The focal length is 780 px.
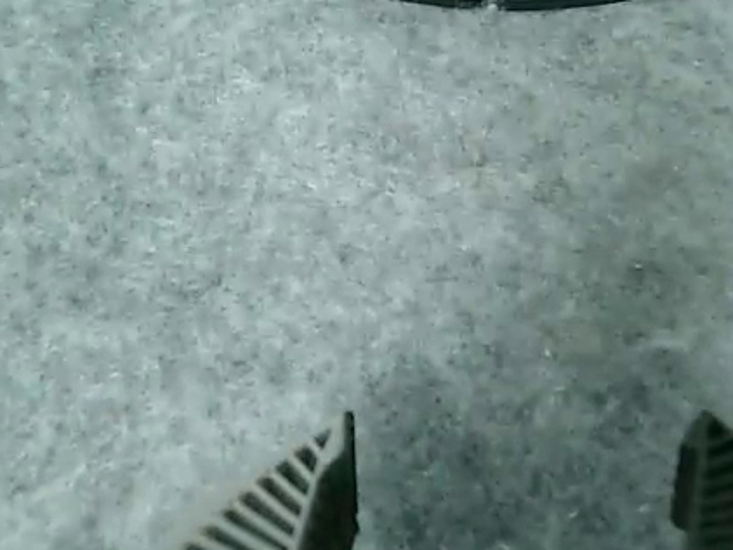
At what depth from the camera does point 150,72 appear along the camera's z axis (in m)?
0.179

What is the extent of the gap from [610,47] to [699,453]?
0.101 meters

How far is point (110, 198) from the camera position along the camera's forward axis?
171mm

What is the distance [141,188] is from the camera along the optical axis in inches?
6.73

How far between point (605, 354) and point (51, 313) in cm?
11.2

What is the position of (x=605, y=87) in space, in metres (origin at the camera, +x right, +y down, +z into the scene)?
(0.053, -0.041, 0.170)

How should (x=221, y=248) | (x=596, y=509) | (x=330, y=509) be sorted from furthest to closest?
(x=221, y=248)
(x=596, y=509)
(x=330, y=509)

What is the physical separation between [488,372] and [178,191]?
0.247 feet

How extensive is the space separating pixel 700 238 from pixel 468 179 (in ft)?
0.166

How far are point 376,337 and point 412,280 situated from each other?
0.047ft

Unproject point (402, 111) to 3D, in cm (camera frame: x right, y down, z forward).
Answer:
(0.8, -3.6, 17.2)

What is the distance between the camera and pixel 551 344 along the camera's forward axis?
0.511 ft

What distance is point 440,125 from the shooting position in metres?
0.171

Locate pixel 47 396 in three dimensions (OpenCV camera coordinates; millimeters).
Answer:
(-62, 24, 159)

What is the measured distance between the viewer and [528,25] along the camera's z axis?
17.6 centimetres

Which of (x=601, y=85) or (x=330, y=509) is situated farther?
(x=601, y=85)

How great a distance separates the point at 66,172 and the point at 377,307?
0.236 ft

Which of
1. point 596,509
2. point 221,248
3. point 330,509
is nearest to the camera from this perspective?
point 330,509

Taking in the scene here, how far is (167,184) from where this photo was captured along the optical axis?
0.560 ft

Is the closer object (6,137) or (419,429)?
(419,429)

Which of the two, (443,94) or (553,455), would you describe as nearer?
(553,455)

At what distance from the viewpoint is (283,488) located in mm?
108

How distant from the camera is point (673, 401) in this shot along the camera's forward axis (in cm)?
15.1
